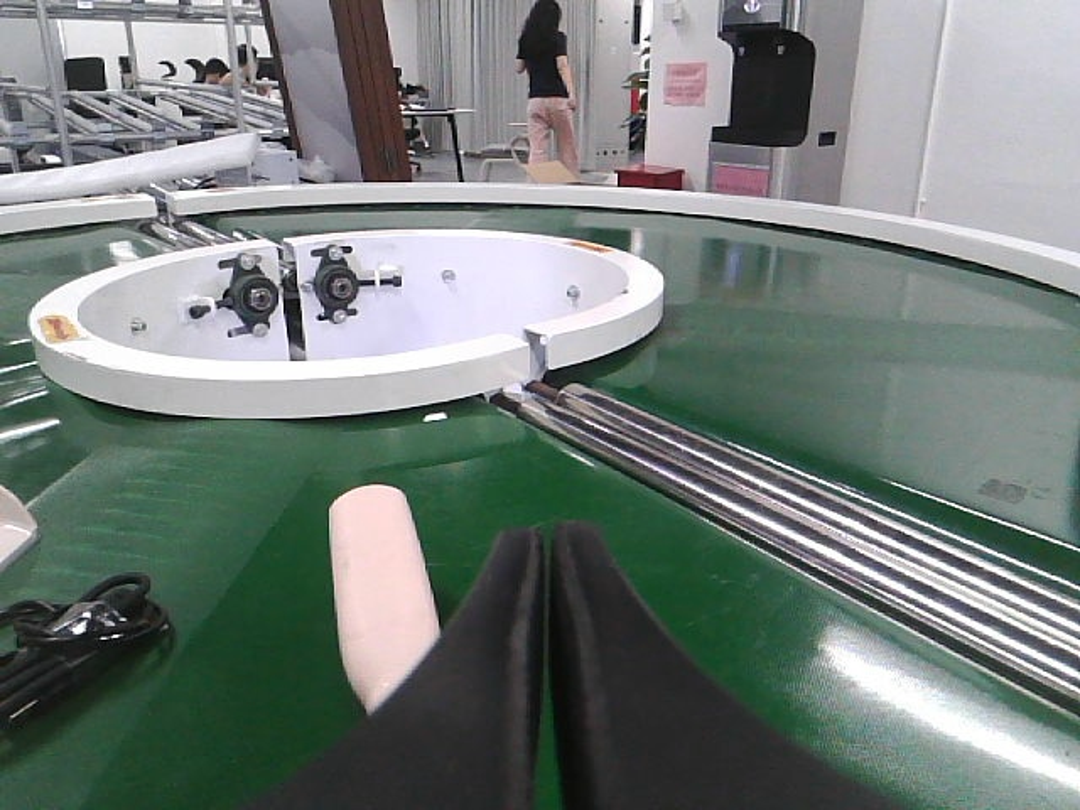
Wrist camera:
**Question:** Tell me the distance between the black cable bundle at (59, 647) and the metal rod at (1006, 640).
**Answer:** 42.2 cm

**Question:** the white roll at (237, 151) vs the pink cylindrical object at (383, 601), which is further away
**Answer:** the white roll

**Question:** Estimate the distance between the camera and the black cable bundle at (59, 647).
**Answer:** 35.6 cm

